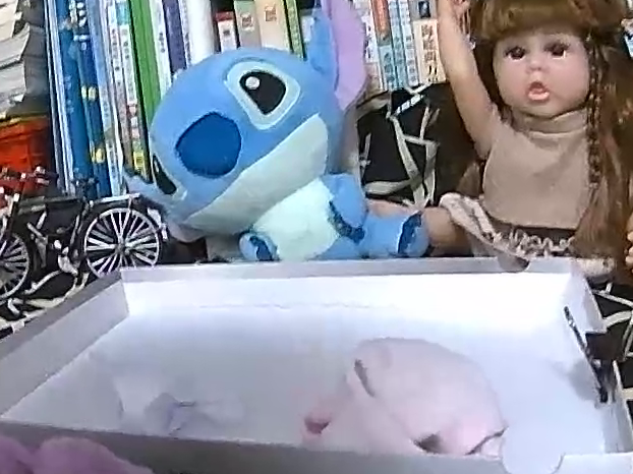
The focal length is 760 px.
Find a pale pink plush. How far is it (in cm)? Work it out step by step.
Pixel: (411, 403)
Edge pixels: (328, 393), (498, 400)
Span in the image = sqrt((498 - 328)**2 + (400 - 393)**2) = 170 px
True span ~ 6.5 cm
Distance from the camera = focal length * true span / span in the image = 760 * 6.5 / 170 = 29.1 cm
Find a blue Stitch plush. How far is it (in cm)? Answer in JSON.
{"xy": [259, 159], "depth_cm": 49.1}
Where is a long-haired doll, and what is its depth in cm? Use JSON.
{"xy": [554, 149], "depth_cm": 45.9}
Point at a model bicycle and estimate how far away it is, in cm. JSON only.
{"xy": [55, 240], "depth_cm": 62.7}
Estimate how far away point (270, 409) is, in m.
0.358
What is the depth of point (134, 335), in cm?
48.2
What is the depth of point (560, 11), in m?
0.412
